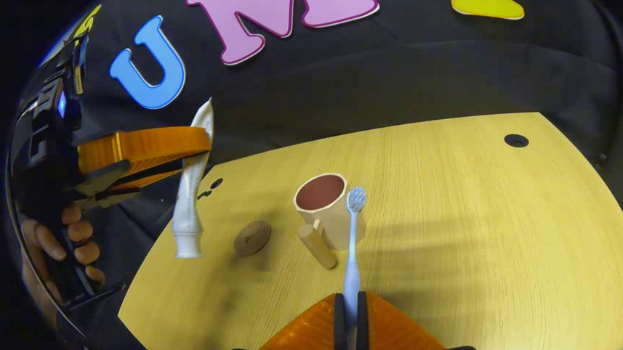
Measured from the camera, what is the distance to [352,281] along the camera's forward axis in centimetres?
12.9

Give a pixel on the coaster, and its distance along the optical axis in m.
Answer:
(253, 237), 0.448 m

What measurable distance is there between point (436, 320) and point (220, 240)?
1.516ft

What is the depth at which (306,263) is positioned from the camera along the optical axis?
1.124 ft

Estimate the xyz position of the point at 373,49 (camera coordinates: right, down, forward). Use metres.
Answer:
(0.117, -0.306, 0.415)

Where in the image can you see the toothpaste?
(191,207)

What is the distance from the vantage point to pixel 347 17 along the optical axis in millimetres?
369

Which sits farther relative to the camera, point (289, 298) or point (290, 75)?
point (290, 75)

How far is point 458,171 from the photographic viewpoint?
13.90 inches

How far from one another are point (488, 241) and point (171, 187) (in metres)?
1.117

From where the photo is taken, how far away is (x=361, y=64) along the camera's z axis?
453 millimetres

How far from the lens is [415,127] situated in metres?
0.527

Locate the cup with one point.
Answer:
(321, 203)

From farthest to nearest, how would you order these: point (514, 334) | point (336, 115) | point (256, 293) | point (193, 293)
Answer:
point (336, 115) → point (193, 293) → point (256, 293) → point (514, 334)

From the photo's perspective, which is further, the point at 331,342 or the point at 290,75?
the point at 290,75

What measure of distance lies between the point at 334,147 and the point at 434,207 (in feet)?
1.145

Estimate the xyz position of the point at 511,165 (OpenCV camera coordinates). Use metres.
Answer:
(0.346, -0.029, 0.300)

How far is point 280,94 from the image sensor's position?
0.556 m

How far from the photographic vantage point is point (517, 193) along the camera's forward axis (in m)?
0.253

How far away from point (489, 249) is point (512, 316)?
0.110m

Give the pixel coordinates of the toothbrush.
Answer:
(352, 243)
